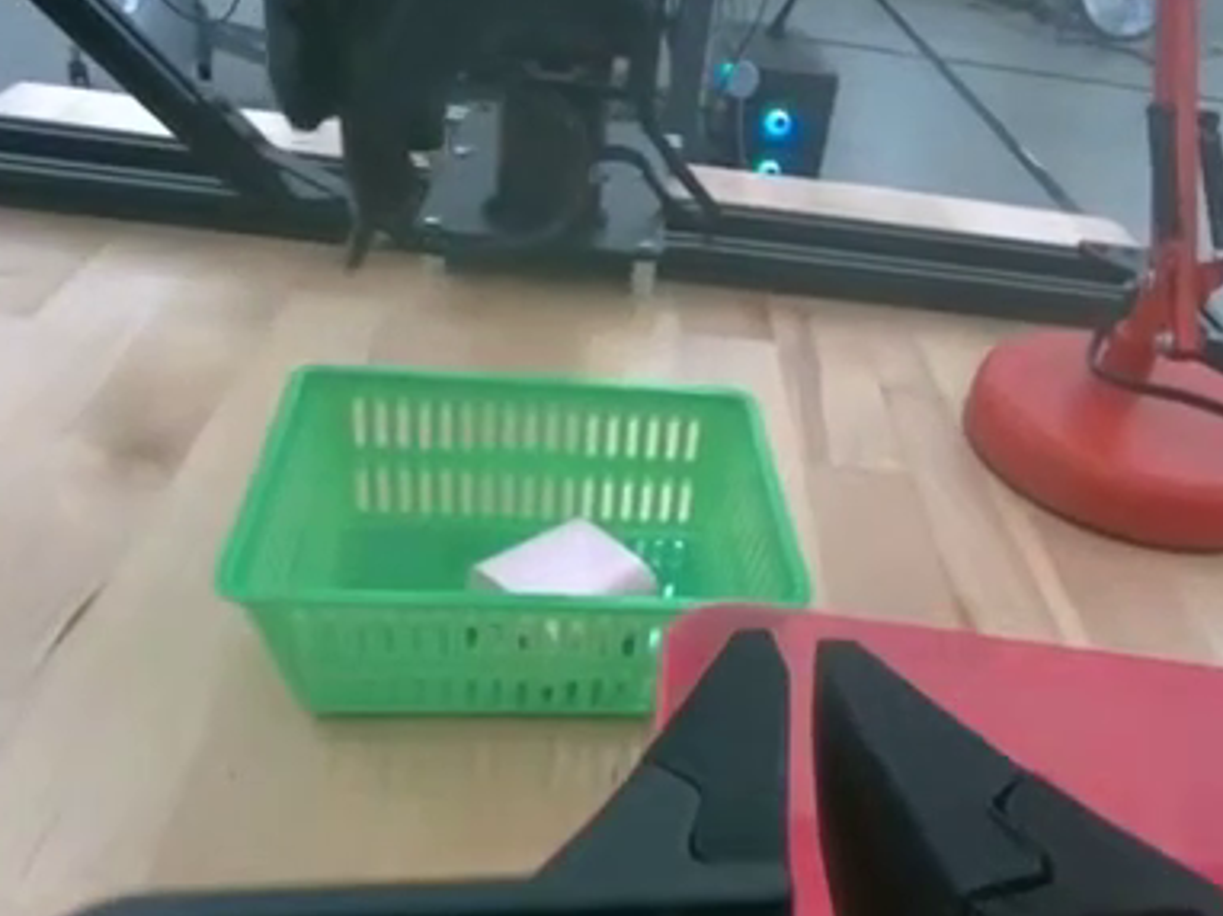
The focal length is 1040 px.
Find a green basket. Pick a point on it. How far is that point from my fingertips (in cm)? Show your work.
Where the fingertips would meet: at (826, 709), depth ≈ 10.9 cm
Green basket: at (424, 469), depth ≈ 36.0 cm
Ahead = object depth - fingertip depth = 36.0 - 10.9 = 25.1 cm
Right of the fingertips ≈ -11.5 cm
Down from the fingertips ≈ -4.0 cm
Straight-line distance = √(ahead² + right² + down²) = √(25.1² + (-11.5)² + (-4.0)²) = 27.9 cm
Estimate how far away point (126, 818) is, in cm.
26.0
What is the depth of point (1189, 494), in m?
0.42
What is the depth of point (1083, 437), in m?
0.44
